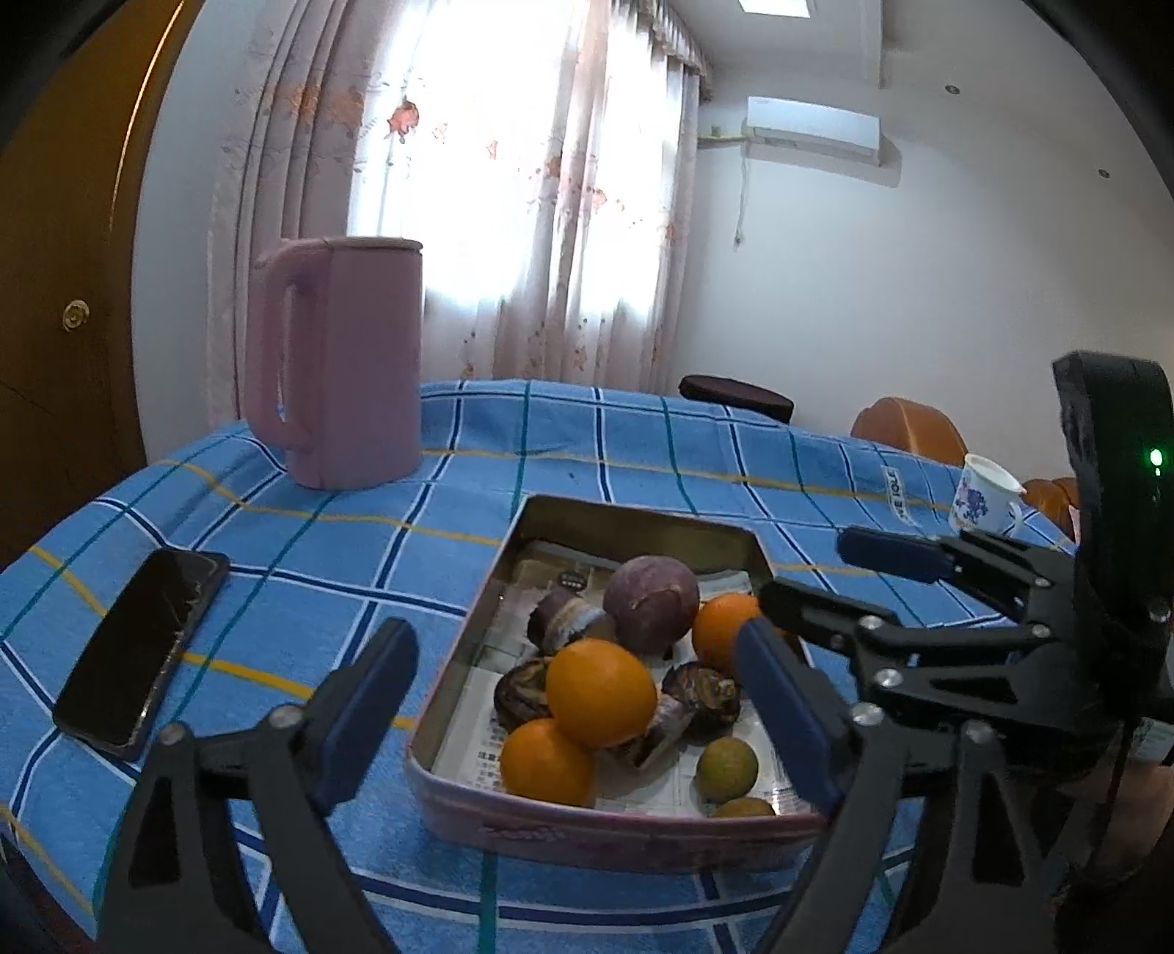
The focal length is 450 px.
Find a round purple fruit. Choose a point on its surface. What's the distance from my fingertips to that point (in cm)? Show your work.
Where the fingertips would meet: pixel (573, 618), depth ≈ 13.1 cm
Round purple fruit: pixel (650, 604), depth ≈ 20.4 cm
Forward = object depth - fingertip depth = 20.4 - 13.1 = 7.3 cm
Right of the fingertips ≈ 3.6 cm
Down from the fingertips ≈ 1.3 cm
Total distance = √(forward² + right² + down²) = √(7.3² + 3.6² + 1.3²) = 8.2 cm
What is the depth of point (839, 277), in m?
1.97
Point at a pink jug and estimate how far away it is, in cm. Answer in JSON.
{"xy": [338, 360], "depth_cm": 31.0}
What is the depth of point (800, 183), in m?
1.85
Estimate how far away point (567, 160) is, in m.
1.22
